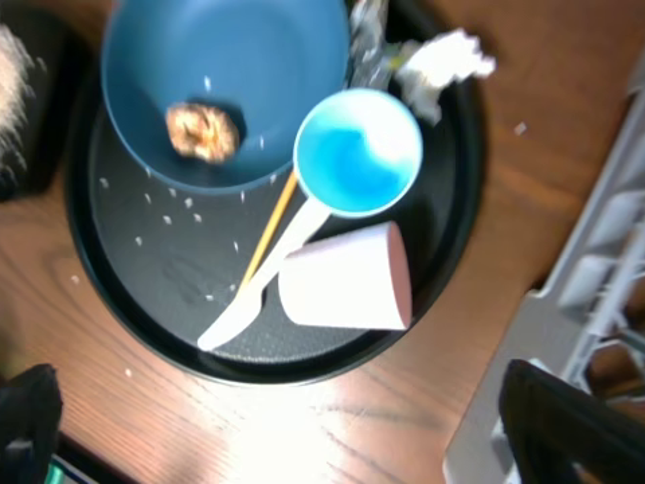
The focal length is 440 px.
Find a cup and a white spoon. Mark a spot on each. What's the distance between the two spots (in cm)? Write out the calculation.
Cup: at (344, 288), depth: about 29.2 cm
White spoon: at (243, 309), depth: about 38.1 cm
Gap in the image plane: about 8.0 cm
Depth gap = 38.1 - 29.2 = 8.9 cm
Distance = sqrt(gap in the image plane^2 + depth gap^2) = sqrt(8.0^2 + 8.9^2) = 12.0 cm
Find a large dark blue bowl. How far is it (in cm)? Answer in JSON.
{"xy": [246, 55], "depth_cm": 36.9}
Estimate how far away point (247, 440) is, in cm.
39.7
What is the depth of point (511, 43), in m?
0.320
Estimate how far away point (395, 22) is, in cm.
33.0
